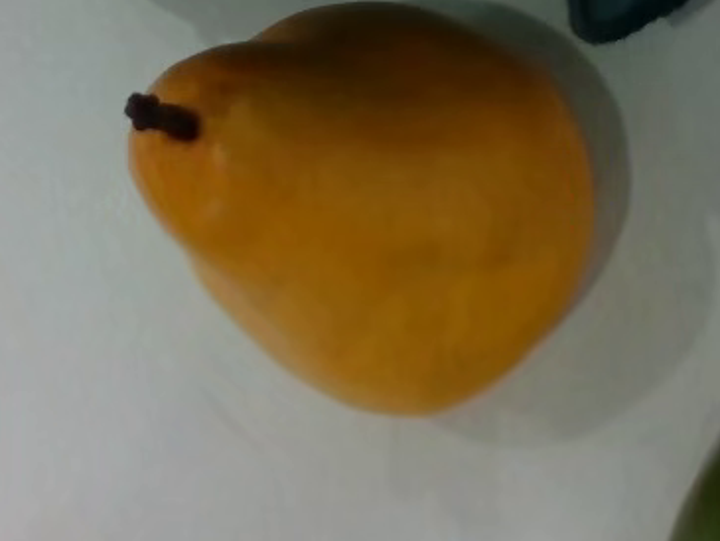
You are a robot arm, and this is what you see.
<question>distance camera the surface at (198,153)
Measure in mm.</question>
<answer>177 millimetres</answer>
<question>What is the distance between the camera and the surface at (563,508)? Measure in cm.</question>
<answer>23.8 centimetres</answer>
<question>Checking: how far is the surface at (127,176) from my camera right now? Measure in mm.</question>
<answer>274 millimetres</answer>
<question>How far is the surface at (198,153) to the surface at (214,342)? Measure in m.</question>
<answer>0.093 metres</answer>
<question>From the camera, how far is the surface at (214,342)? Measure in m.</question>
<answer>0.264 metres</answer>
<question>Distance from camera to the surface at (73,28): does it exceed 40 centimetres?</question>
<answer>no</answer>
